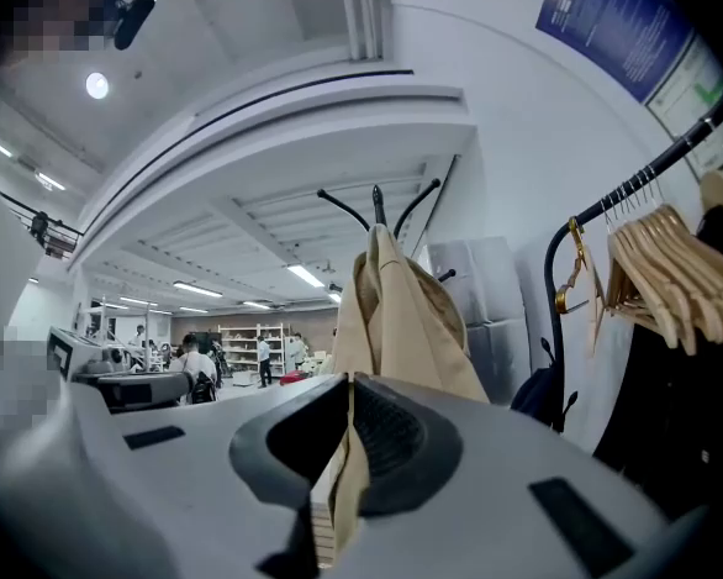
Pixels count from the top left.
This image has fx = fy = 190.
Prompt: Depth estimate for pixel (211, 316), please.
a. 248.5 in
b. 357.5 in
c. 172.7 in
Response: c. 172.7 in

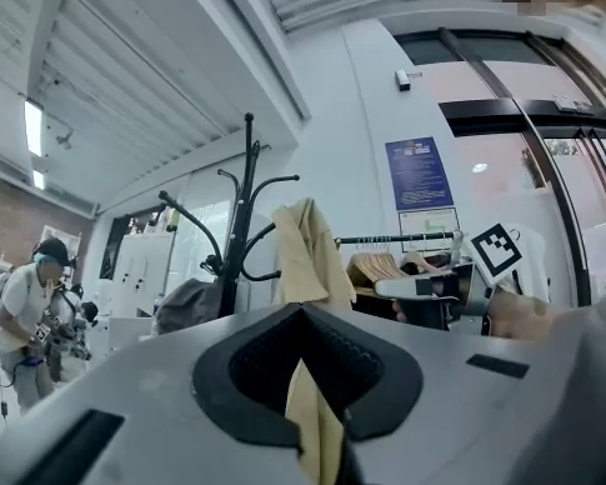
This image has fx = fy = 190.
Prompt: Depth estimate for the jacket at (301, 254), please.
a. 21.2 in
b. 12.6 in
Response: b. 12.6 in

